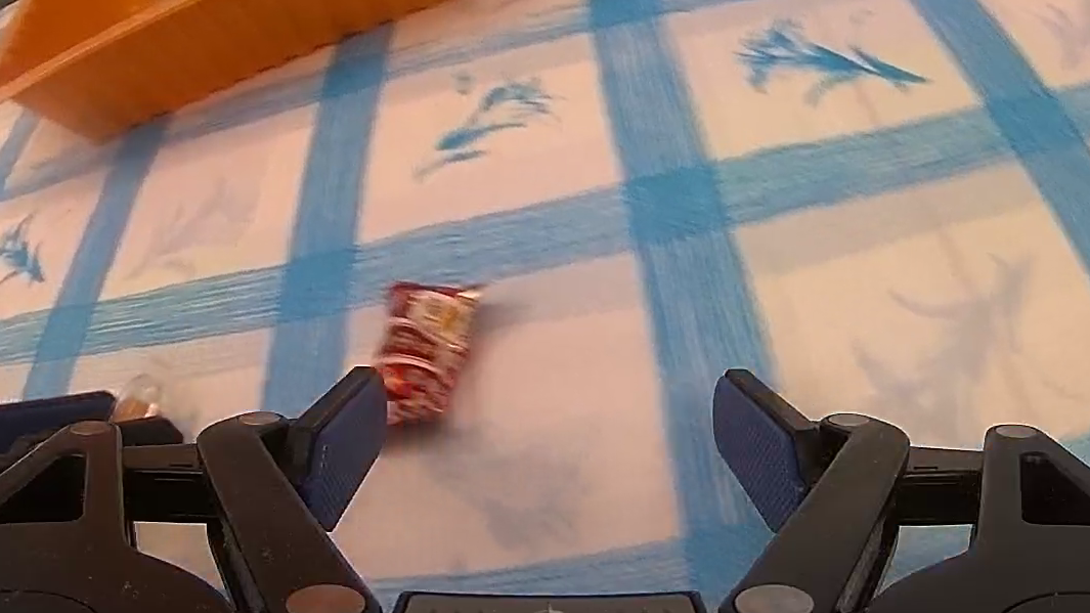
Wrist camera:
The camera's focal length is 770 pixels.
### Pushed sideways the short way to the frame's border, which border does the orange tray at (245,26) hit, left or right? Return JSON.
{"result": "left"}

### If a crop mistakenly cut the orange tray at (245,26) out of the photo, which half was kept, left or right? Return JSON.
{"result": "right"}

